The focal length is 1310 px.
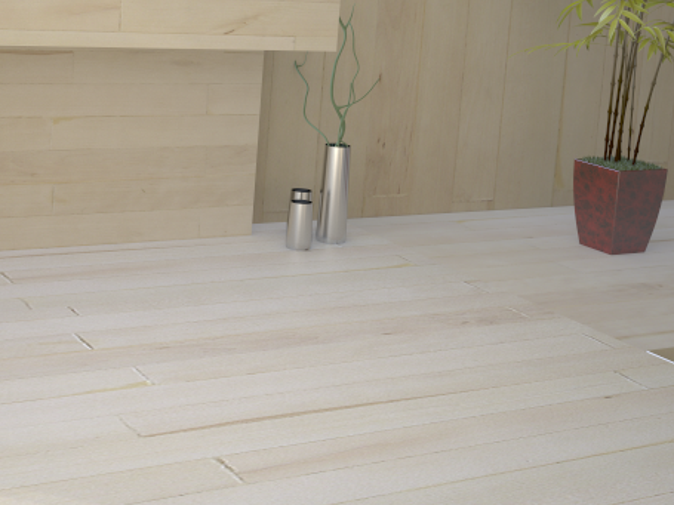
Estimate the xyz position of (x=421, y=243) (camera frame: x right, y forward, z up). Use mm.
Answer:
(254, 3996, 30)

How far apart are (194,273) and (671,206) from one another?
215cm

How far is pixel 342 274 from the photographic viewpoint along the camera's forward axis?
3570 millimetres

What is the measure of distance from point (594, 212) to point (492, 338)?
3.54 ft

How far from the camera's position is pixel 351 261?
3.72 m

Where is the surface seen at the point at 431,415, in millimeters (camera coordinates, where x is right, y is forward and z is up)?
(182, 2608, -311)

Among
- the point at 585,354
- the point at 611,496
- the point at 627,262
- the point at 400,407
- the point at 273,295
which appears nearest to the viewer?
the point at 611,496

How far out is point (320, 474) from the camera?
7.52 ft

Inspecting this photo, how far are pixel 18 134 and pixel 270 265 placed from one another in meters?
0.77

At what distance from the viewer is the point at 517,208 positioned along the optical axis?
15.2ft

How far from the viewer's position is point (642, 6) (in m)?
3.97

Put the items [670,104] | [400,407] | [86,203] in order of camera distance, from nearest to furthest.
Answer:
[400,407] < [86,203] < [670,104]

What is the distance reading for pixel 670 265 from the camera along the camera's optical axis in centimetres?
398

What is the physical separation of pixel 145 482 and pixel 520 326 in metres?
1.30

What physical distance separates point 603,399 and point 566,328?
488mm

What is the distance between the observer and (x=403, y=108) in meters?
4.26

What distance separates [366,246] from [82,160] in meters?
0.88

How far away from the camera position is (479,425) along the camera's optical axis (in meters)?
2.58

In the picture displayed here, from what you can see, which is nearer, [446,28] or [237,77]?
[237,77]

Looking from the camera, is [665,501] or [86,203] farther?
[86,203]

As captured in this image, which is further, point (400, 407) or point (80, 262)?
point (80, 262)

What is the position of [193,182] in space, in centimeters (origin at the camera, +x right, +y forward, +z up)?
(-41, 377, 20)

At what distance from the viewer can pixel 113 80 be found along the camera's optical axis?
3.56 meters
